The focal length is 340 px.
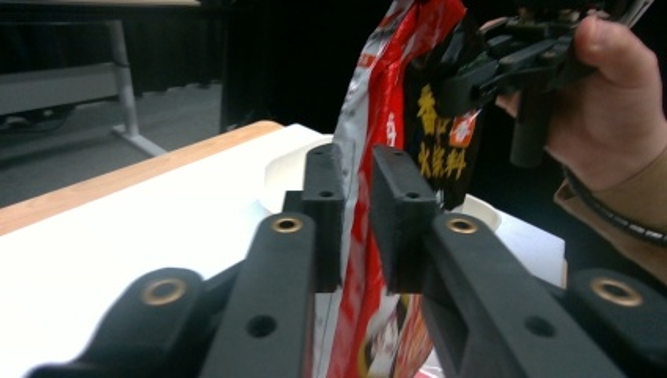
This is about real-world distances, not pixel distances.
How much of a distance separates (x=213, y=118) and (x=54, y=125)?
2.643ft

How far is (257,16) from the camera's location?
53.68 inches

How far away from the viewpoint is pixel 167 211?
410 mm

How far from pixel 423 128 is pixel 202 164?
41.7cm

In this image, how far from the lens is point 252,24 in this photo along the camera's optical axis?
1394 millimetres

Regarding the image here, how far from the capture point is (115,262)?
1.102 feet

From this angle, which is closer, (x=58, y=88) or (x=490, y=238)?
(x=490, y=238)

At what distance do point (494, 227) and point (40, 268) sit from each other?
44.7 centimetres

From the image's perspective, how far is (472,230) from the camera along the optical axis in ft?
0.244

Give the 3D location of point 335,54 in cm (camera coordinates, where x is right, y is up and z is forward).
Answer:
(1.5, 50.9, 129.5)

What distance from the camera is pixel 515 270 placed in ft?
0.202

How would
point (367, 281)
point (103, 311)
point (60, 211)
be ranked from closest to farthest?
1. point (367, 281)
2. point (103, 311)
3. point (60, 211)

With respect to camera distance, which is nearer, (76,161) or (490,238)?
(490,238)

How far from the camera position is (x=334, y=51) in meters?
1.294

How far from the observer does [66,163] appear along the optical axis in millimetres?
1526

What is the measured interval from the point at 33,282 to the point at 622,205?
50.3 cm

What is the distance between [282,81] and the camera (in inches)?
58.61

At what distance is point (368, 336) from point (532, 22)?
23.2 cm

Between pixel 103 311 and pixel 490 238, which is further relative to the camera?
pixel 103 311

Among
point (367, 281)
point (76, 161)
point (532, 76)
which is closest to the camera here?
point (367, 281)

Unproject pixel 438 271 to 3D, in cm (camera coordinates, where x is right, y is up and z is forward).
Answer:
(2.3, -1.8, 7.4)

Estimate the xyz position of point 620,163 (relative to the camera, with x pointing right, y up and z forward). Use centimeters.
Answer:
(21.7, 1.9, 25.3)

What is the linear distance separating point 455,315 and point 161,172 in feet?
1.686
